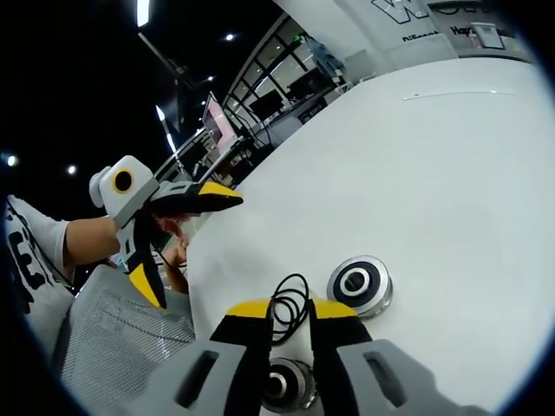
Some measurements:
**Question:** Could you estimate how far the spot at column 337, row 252 is from the camera? Roughly is fine.
**Answer:** Around 6 inches.

**Question:** The spot at column 295, row 289 is how far from the spot at column 337, row 252? Roughly is fine.
**Answer:** 2 inches

**Question:** Is it the spot at column 207, row 75 or the spot at column 308, row 100 that's farther from the camera?
**Answer:** The spot at column 207, row 75 is the farther one.

**Question:** Looking at this photo, what's the depth of the spot at column 424, row 322? Roughly is fine.
**Answer:** It's 3 inches away.

**Question:** How far from the camera would you say the spot at column 410, row 315 is? Roughly is fine.
**Answer:** I'd estimate 3 inches.

**Question:** Does the spot at column 258, row 72 fall at a range of less than 100 inches from the camera? Return a boolean.
**Answer:** false

